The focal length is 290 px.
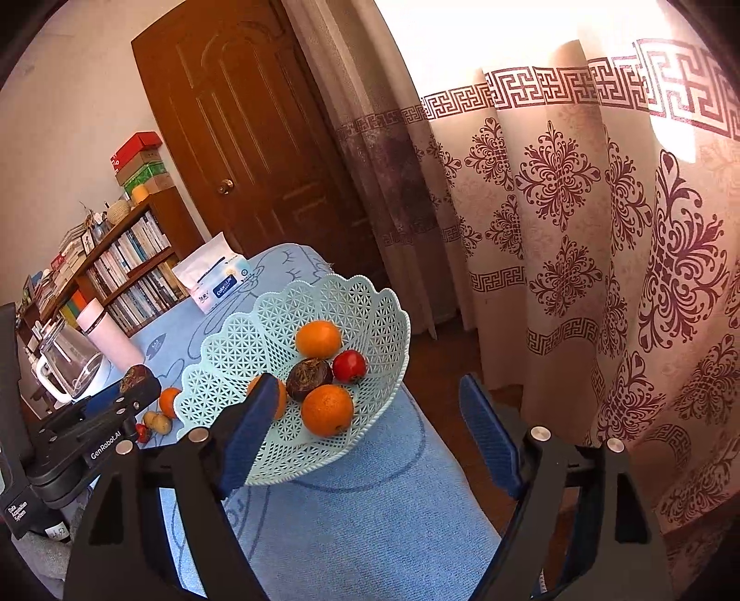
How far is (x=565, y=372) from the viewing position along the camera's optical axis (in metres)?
0.455

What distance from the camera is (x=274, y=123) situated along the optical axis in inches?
41.01

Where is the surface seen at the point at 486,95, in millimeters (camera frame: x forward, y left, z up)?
(377, -215, 374)

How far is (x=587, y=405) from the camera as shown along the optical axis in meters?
0.354

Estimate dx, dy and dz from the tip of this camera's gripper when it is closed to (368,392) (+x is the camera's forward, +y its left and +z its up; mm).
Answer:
(89, 0, -35)

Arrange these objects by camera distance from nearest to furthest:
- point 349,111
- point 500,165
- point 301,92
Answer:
point 500,165, point 349,111, point 301,92

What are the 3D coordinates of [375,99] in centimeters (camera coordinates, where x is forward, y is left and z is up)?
(68.5, -2.4, 60.3)

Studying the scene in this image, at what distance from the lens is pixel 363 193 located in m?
0.946

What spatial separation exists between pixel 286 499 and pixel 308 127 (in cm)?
131.7

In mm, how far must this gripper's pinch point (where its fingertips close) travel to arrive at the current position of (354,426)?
84

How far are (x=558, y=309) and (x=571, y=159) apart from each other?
232mm

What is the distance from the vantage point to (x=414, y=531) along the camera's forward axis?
122 mm

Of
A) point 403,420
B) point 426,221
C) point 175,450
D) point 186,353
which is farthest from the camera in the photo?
point 426,221

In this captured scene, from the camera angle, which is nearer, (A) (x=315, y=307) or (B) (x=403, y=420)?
(B) (x=403, y=420)

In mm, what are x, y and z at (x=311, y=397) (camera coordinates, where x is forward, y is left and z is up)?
(191, 39, -67)

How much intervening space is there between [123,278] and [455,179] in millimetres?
1608

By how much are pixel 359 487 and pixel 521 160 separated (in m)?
0.366

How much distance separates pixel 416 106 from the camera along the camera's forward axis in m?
0.650

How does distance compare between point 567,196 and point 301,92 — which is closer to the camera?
point 567,196

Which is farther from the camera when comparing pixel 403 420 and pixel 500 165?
pixel 500 165

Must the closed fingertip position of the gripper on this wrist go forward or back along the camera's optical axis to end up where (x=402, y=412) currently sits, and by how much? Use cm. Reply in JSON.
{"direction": "forward", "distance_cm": 7.5}

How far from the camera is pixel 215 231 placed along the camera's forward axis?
1.255m

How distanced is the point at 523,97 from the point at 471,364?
89.1 centimetres

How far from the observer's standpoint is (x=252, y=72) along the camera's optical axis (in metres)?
0.881

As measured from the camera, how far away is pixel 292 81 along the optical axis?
0.943 metres

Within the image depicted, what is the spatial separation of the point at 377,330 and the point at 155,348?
475 mm

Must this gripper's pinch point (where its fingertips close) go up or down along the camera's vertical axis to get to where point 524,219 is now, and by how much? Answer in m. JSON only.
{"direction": "up", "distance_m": 0.148}
